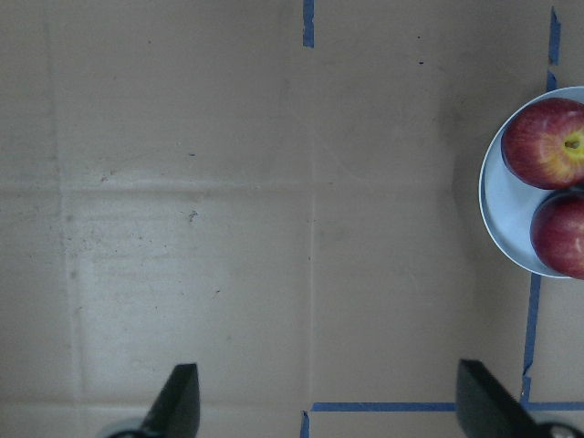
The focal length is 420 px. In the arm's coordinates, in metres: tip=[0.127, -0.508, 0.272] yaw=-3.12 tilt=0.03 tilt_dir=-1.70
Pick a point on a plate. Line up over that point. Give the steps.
Plate: pixel (509, 201)
Spot straight below the gripper: (307, 256)
Gap right in the image: about 0.199 m
Gap up in the image: about 0.054 m
Image right, in the arm's axes = (cos(yaw), sin(yaw)) = (cos(-3.12), sin(-3.12)) = (-1.000, -0.022)
Image up, in the arm's axes = (-sin(yaw), cos(yaw)) = (0.022, -1.000)
Move = gap right * image right + gap up * image up = 0.199 * (-1.000, -0.022) + 0.054 * (0.022, -1.000) = (-0.198, -0.058) m
Goal = tip + move = (0.127, -0.508) + (-0.198, -0.058) = (-0.071, -0.566) m
Length of the move = sqrt((-0.198)^2 + (-0.058)^2) = 0.206 m
Lined up before the move (within 0.02 m)? 0.206 >= 0.02, so no
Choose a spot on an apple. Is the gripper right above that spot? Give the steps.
Apple: pixel (542, 140)
Spot straight below the gripper: (307, 256)
Gap right in the image: about 0.192 m
Gap up in the image: about 0.105 m
Image right, in the arm's axes = (cos(yaw), sin(yaw)) = (cos(-3.12), sin(-3.12)) = (-1.000, -0.022)
Image up, in the arm's axes = (-sin(yaw), cos(yaw)) = (0.022, -1.000)
Move = gap right * image right + gap up * image up = 0.192 * (-1.000, -0.022) + 0.105 * (0.022, -1.000) = (-0.190, -0.109) m
Goal = tip + move = (0.127, -0.508) + (-0.190, -0.109) = (-0.063, -0.617) m
Length of the move = sqrt((-0.190)^2 + (-0.109)^2) = 0.219 m
Lined up (within 0.02 m)? 0.219 >= 0.02, so no
